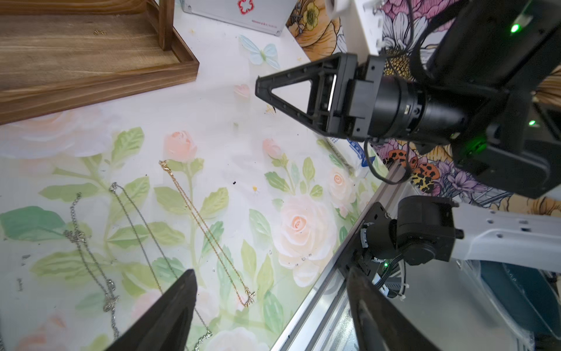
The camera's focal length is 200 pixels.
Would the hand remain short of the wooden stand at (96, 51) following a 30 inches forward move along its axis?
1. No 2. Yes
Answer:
1. No
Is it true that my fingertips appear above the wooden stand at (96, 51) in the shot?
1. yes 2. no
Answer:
2. no
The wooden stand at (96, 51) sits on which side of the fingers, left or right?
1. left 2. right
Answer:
1. left
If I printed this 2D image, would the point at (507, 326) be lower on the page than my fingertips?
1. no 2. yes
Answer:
2. yes
